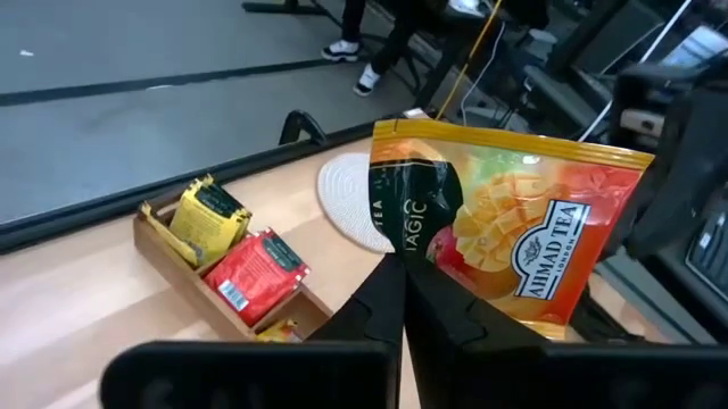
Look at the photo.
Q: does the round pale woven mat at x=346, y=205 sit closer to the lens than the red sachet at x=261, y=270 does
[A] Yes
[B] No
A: [B] No
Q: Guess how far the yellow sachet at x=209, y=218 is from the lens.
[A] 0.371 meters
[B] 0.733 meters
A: [A] 0.371 meters
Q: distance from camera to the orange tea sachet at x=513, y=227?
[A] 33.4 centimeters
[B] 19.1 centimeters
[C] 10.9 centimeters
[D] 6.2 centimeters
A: [C] 10.9 centimeters
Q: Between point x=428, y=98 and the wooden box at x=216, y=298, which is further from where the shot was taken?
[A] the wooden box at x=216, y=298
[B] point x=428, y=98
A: [B] point x=428, y=98
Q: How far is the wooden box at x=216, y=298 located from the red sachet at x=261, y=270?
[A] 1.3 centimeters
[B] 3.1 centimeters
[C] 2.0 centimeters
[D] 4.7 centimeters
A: [D] 4.7 centimeters
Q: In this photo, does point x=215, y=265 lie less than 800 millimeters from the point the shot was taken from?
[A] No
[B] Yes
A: [B] Yes
